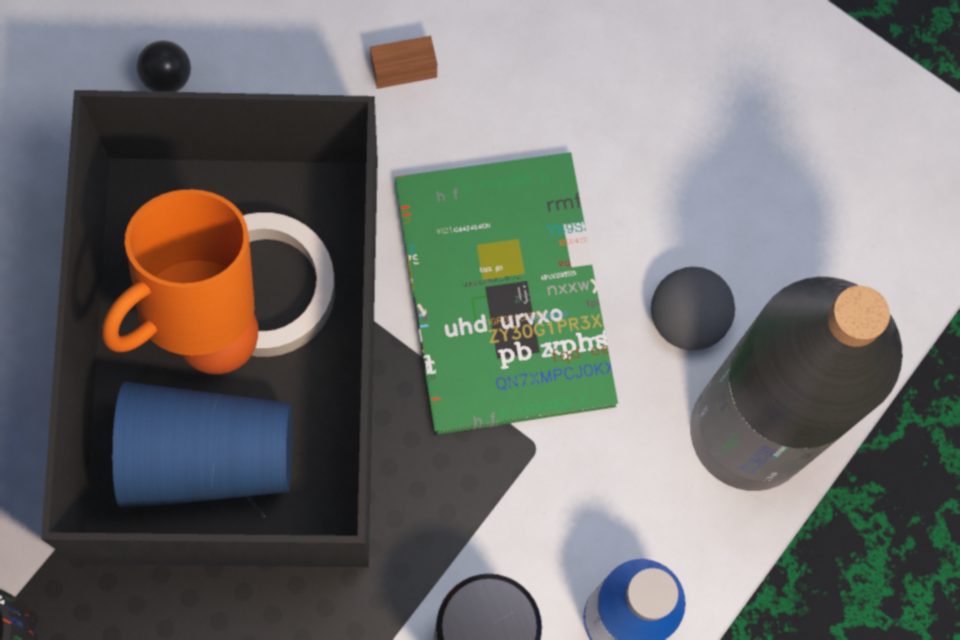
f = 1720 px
Do you know how wide the mug seen at <185, 254> is, in m?
Roughly 0.077 m.
Need the farther of the bottle seen at <635, 603> and the block from the camera.
The block.
I'm about to grab the block. How wide is it, in m?
Roughly 0.031 m.
Give the true size of the block along its longest axis. (Unit: m)
Roughly 0.047 m.
